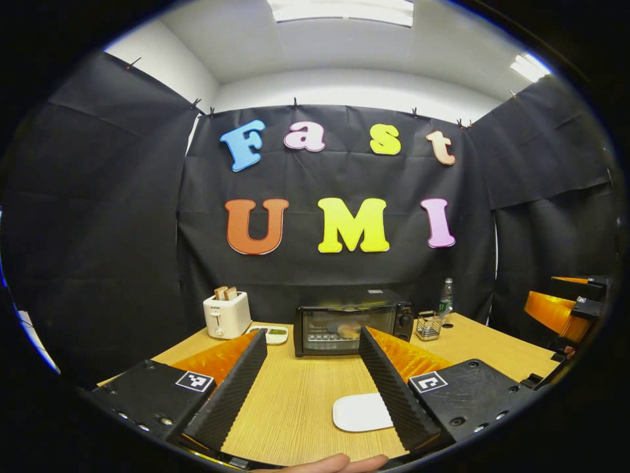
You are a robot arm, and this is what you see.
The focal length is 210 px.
please estimate depth for the small white tray at pixel [274, 334]
Report lengths in centimetres. Digits only.
65
Does the point at [195, 314] appear closer to the camera than the white toaster at pixel [226, 315] in this picture? (yes/no)
no
From the camera, how far is the point at [257, 204]? Report lengths in centimetres. Digits only.
97
What is the depth value of the point at [176, 112]? Report lengths in centimetres. Digits only.
75
Estimate the distance that separates the white toaster at pixel [226, 315] and the small white tray at pixel [274, 334]. Report lengths in centimetres. Digits only.
19
